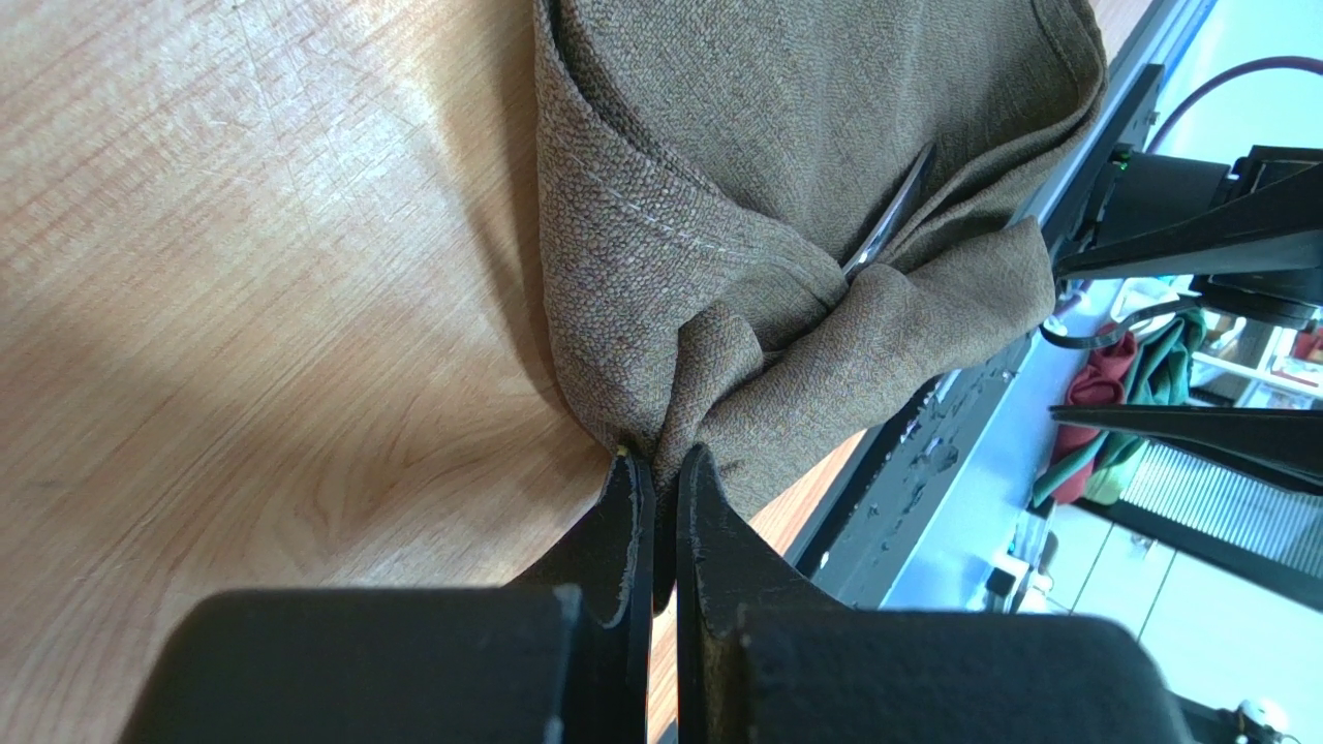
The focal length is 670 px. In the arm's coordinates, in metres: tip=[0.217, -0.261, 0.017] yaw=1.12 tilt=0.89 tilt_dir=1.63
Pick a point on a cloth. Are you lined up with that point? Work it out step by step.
Cloth: at (776, 186)
Spot straight below the gripper: (625, 440)
Gap right in the picture ≈ 0.042 m
Gap up in the picture ≈ 0.054 m
Picture right, in the arm's axes = (cos(yaw), sin(yaw)) = (cos(1.12), sin(1.12)) = (0.436, 0.900)
Picture up, in the arm's axes = (-sin(yaw), cos(yaw)) = (-0.900, 0.436)
Move = gap right × picture right + gap up × picture up = 0.042 × (0.436, 0.900) + 0.054 × (-0.900, 0.436) = (-0.030, 0.061) m
New position = tip + move = (0.217, -0.261) + (-0.030, 0.061) = (0.187, -0.200) m
Distance to move = √((-0.030)² + 0.061²) = 0.068 m
Lined up (within 0.02 m)? 0.068 ≥ 0.02, so no
